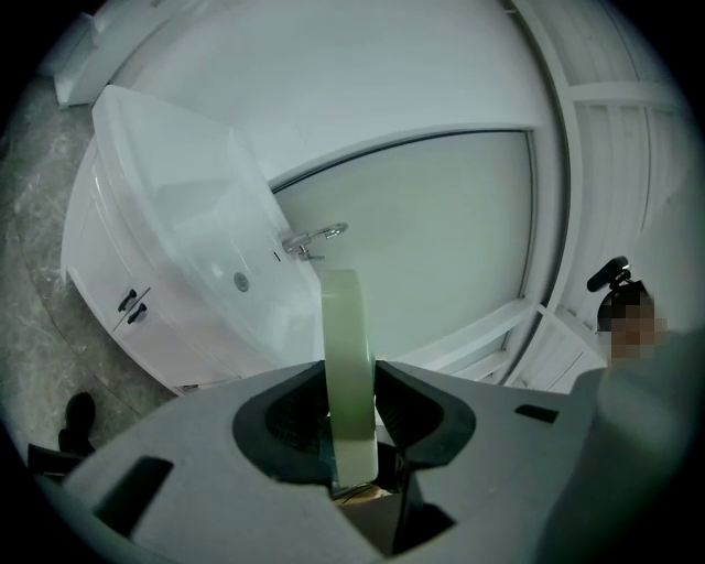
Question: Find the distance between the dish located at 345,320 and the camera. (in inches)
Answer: about 3.4 in

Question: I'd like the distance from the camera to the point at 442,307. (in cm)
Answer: about 123.4 cm

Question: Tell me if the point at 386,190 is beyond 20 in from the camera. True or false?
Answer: true

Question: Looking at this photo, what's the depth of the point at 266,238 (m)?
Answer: about 0.540 m

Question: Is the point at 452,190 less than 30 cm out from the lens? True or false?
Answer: false

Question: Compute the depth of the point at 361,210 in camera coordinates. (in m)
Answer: about 0.795 m

